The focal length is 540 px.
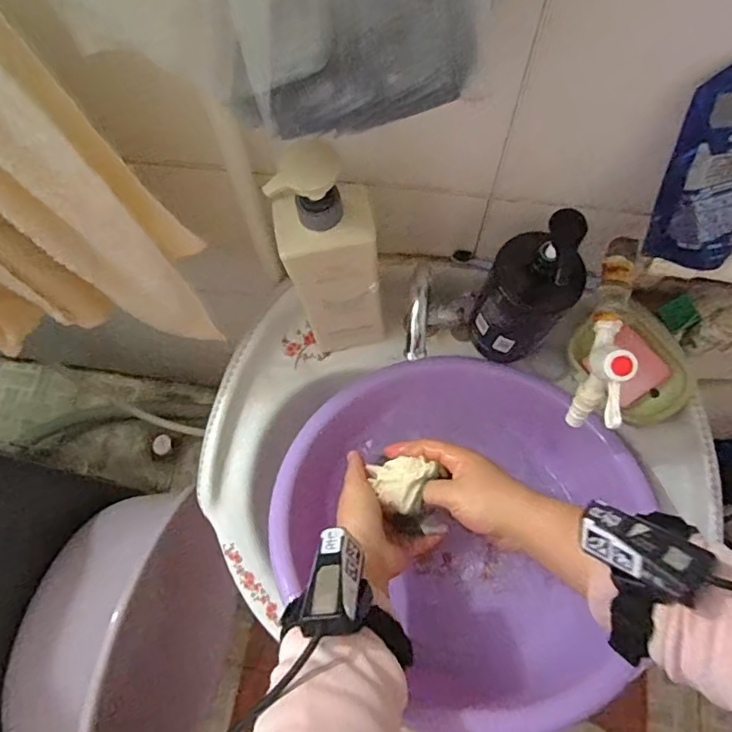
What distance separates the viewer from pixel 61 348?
129.2 cm

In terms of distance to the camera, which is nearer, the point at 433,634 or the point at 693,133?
the point at 693,133

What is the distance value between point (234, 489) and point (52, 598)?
457 millimetres

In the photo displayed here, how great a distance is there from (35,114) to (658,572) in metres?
0.424

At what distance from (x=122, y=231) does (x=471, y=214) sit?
0.306 metres

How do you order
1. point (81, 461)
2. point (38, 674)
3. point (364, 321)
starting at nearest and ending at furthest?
1. point (364, 321)
2. point (38, 674)
3. point (81, 461)

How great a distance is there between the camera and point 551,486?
0.596 m

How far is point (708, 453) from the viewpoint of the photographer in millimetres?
527

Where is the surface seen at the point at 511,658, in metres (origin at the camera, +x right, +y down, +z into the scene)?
(0.137, 0.276, 0.521)

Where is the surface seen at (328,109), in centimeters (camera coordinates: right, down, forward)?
(-1.9, -13.5, 27.7)

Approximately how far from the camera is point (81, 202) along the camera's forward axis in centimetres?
35.8

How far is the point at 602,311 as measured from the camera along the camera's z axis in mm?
438

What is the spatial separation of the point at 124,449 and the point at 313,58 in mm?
1316

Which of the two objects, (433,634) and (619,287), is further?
(433,634)

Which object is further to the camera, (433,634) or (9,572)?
(9,572)

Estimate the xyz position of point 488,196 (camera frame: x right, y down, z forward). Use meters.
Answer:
(0.110, -0.152, 0.479)

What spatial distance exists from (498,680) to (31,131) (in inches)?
22.37

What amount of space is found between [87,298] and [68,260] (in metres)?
0.107

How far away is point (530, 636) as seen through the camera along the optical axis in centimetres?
52.5

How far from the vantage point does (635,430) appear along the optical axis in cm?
56.3

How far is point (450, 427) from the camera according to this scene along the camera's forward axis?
61.8 centimetres

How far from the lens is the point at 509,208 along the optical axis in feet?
1.586

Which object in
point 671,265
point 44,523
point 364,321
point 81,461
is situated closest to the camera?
point 671,265
